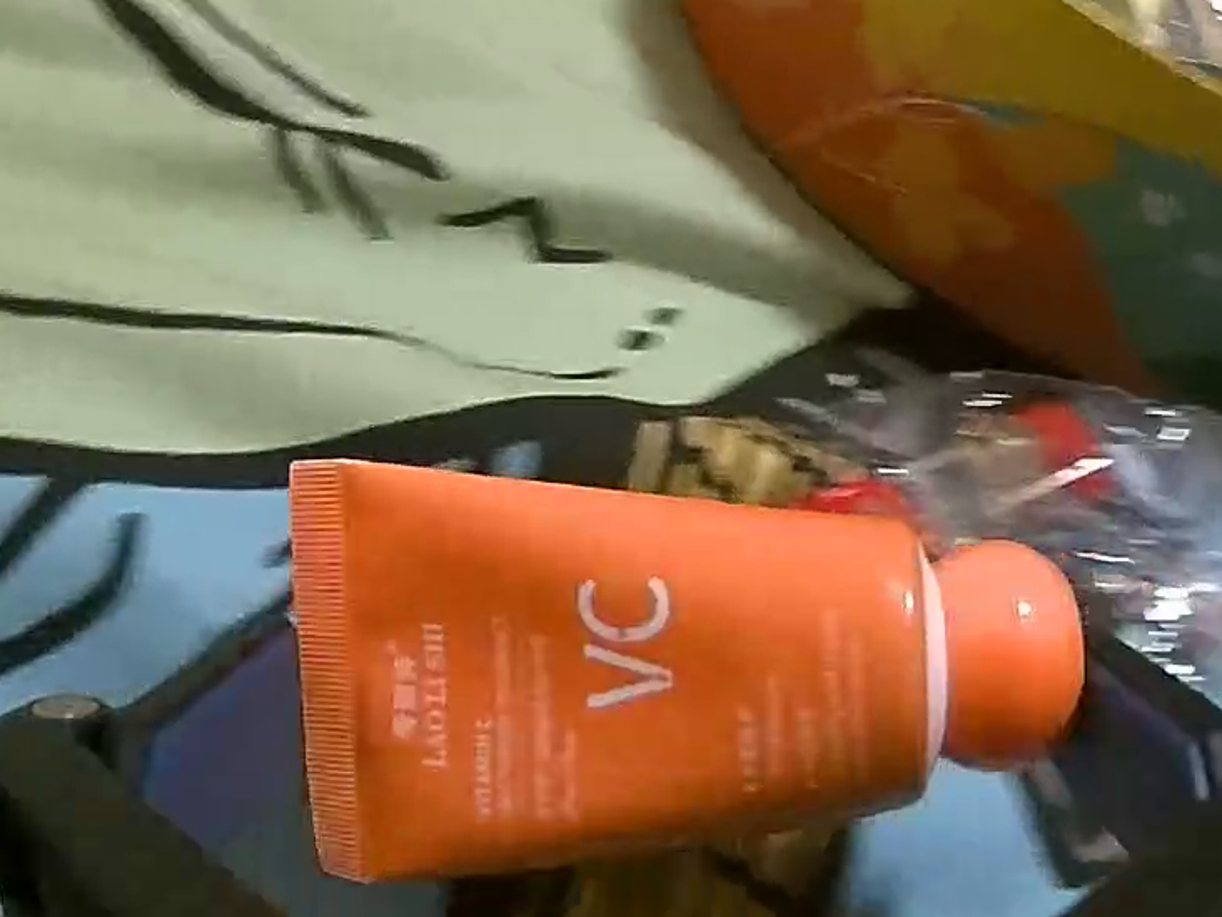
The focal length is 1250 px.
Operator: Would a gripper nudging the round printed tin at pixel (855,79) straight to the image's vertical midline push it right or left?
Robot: left
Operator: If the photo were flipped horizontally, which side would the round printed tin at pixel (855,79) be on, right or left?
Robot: left
